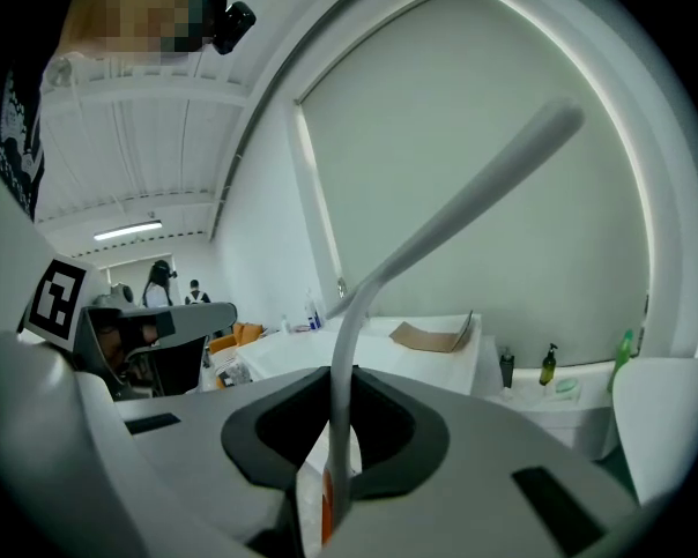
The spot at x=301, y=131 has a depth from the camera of 104.6 centimetres.
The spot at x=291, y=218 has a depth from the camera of 107.5 centimetres.
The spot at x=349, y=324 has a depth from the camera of 10.4 centimetres.
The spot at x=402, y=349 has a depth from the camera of 52.3 centimetres.
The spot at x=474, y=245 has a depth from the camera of 59.6 centimetres.
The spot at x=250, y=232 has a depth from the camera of 164.9 centimetres.
